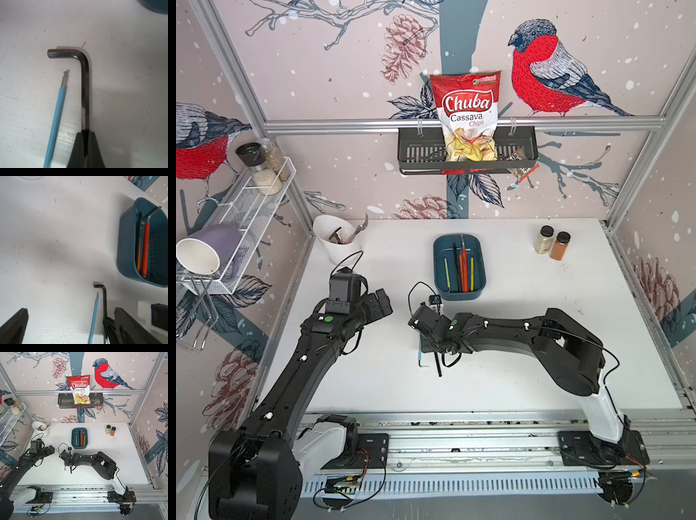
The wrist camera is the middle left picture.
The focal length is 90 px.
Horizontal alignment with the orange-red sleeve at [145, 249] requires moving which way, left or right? right
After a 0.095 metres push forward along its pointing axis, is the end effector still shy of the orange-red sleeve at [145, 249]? Yes.
